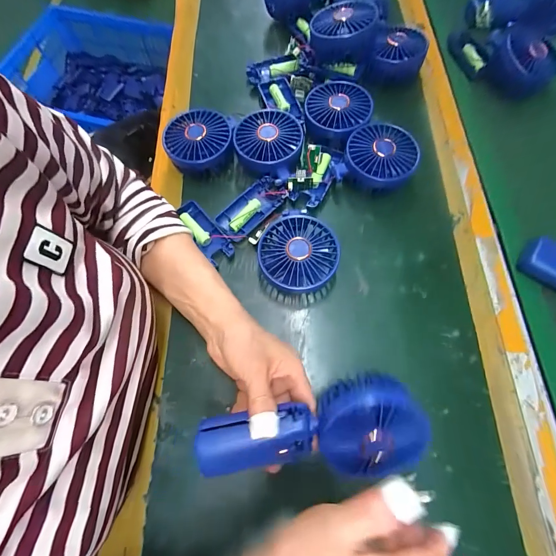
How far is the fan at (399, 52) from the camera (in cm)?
42.6
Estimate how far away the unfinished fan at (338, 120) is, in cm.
39.2
